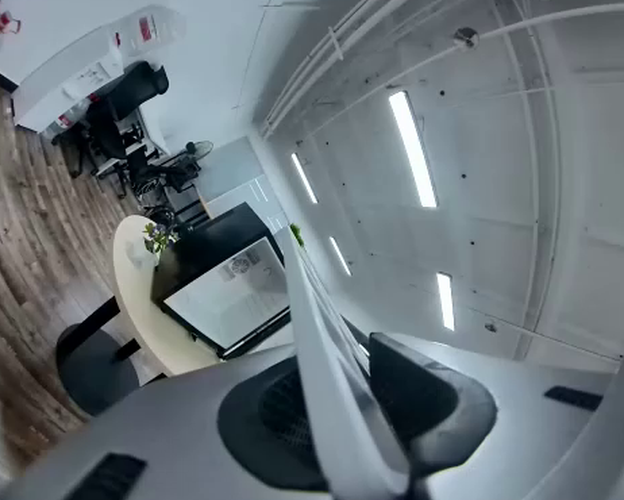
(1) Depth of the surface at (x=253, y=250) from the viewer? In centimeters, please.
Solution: 95.8 centimeters from the camera.
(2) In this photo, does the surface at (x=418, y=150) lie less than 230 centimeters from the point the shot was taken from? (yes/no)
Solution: yes
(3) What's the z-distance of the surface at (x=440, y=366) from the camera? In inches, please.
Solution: About 2.4 inches from the camera.
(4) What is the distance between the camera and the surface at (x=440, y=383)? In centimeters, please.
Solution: That's 5.6 centimeters.
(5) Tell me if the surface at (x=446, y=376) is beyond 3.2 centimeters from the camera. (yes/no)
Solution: yes
